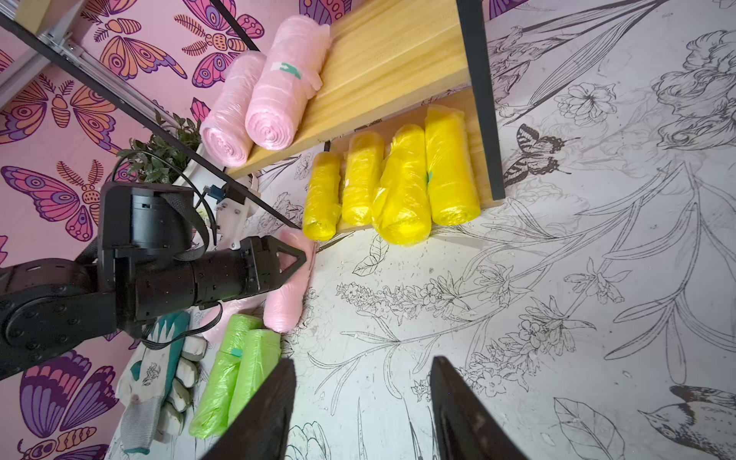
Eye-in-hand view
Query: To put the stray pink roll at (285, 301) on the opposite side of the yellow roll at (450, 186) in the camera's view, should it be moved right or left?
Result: right
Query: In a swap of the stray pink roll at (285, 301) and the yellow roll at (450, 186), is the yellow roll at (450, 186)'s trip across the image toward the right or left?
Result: left
